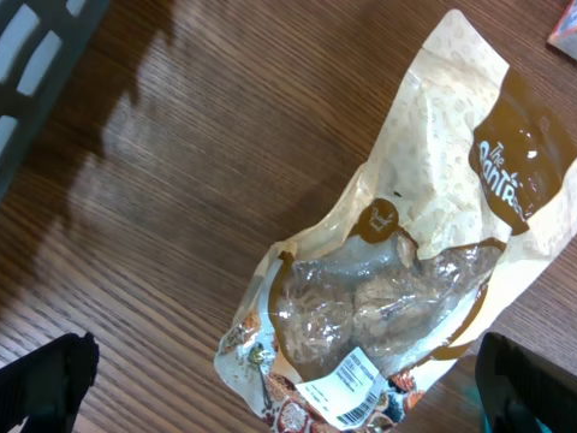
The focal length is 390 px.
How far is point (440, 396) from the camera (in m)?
0.231
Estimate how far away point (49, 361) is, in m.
0.081
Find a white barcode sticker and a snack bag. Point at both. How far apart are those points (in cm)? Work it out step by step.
White barcode sticker: pixel (343, 395), depth: about 19.5 cm
Snack bag: pixel (376, 292), depth: about 18.6 cm
Difference across the image: about 5.5 cm
Depth difference = 19.5 - 18.6 = 0.9 cm
Distance = sqrt(difference across the image^2 + depth difference^2) = sqrt(5.5^2 + 0.9^2) = 5.6 cm
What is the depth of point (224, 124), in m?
0.207
